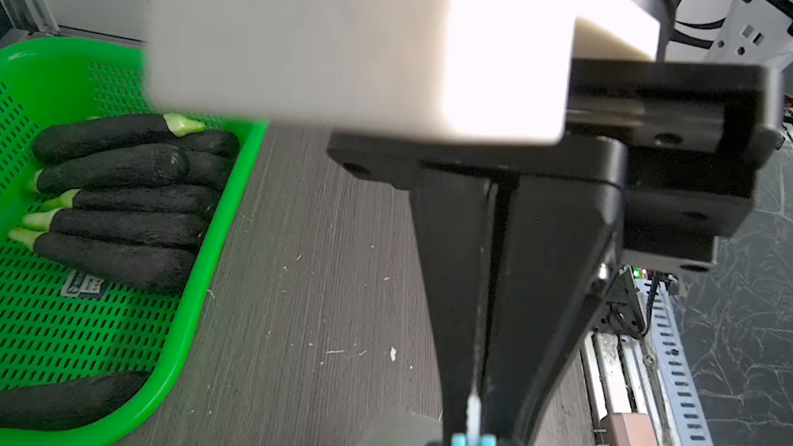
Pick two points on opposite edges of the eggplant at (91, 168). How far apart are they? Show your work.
Actual size ≈ 14.1 cm
Edge pixels: (37, 173), (188, 162)
Size in the image = √((188 - 37)² + (173 - 162)²) = 151 px
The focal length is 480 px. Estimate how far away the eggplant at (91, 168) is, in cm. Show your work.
Distance from the camera = focal length × actual size / size in the image = 480 × 14.1 / 151 = 44.8 cm
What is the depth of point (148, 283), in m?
0.428
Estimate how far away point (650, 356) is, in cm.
55.1
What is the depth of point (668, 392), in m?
0.530
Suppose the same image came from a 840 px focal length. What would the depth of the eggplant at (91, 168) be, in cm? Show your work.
Distance from the camera = focal length × actual size / size in the image = 840 × 14.1 / 151 = 78.4 cm
